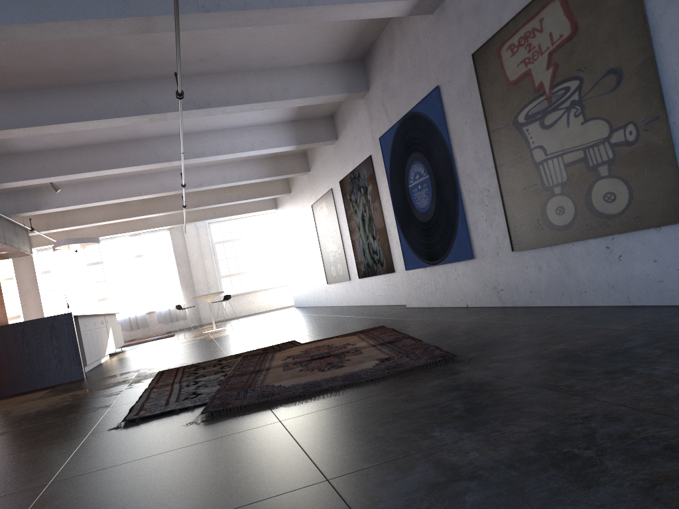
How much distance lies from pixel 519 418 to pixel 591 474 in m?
0.65

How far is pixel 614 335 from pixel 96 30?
5306 mm

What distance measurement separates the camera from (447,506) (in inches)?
63.4

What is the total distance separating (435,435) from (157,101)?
7.46 metres

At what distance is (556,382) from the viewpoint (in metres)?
2.72

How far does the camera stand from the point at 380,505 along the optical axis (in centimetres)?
171

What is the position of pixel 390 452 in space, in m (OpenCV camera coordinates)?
(0.10, 0.69, 2.18)

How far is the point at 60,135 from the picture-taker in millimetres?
9882

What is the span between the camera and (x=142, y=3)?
5.55 meters

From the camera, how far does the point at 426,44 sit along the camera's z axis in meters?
7.10

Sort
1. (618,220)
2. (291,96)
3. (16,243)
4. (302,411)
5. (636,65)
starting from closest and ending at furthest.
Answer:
(302,411), (636,65), (618,220), (291,96), (16,243)

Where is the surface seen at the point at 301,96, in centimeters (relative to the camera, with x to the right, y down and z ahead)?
(-96, -260, 892)

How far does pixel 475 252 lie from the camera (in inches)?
273

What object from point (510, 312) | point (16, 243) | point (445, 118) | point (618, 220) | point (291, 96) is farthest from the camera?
point (16, 243)

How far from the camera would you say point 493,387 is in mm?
2868

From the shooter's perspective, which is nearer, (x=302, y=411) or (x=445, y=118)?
(x=302, y=411)

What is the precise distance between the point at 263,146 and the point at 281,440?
962 centimetres

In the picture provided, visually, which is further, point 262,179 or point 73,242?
point 262,179

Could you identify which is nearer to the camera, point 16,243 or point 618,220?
point 618,220

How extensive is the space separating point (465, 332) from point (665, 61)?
99.1 inches

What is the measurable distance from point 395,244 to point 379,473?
7521mm

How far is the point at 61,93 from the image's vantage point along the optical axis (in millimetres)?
7962

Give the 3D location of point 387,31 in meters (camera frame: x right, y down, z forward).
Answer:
(0.32, -3.27, 8.13)
